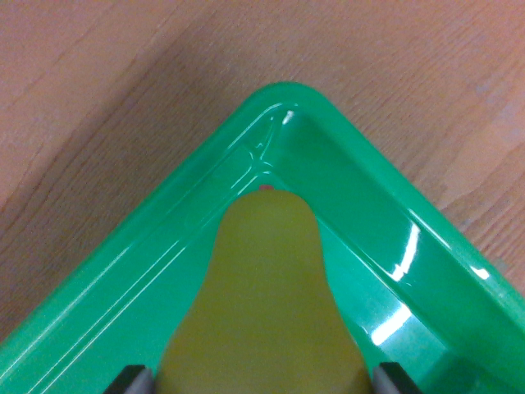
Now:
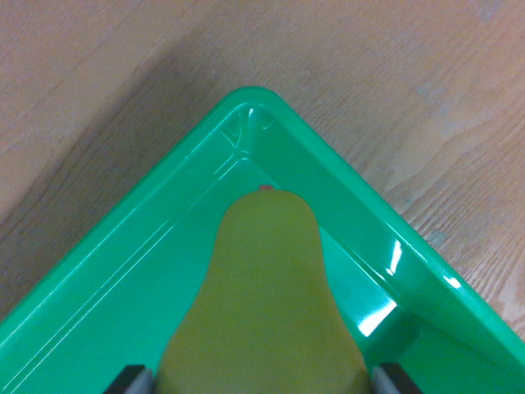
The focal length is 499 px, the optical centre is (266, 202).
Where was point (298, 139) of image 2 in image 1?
[349, 153]
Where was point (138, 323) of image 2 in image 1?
hidden
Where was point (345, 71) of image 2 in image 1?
[389, 65]
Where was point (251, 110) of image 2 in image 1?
[289, 113]
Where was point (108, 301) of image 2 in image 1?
[98, 347]
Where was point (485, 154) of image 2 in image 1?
out of view
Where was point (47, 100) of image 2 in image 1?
[23, 100]
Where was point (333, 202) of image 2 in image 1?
[385, 231]
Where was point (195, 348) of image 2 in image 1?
moved
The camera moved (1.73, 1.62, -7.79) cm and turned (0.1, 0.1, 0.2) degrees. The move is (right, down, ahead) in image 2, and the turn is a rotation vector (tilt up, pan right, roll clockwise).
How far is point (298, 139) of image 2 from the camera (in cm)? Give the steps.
Same point in image 1: (349, 153)
Lens distortion: small
With the camera's turn undone = (349, 153) rotated by (-0.1, -0.1, -0.2) degrees = (348, 154)
Parallax in x = 348 - 298 = 50 px
Pixels from centre = 348 - 266 = 82 px
Depth = (focal length * move right - pixels from centre * move ahead) / parallax = (499 * 1.73 - 82 * (-7.79)) / 50 = (863.27 - (-638.78)) / 50 = 1502.05 / 50 = 30.0 cm
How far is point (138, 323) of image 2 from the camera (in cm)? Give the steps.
Same point in image 1: hidden, so can't triangulate
Depth by eye ~ 42.4 cm
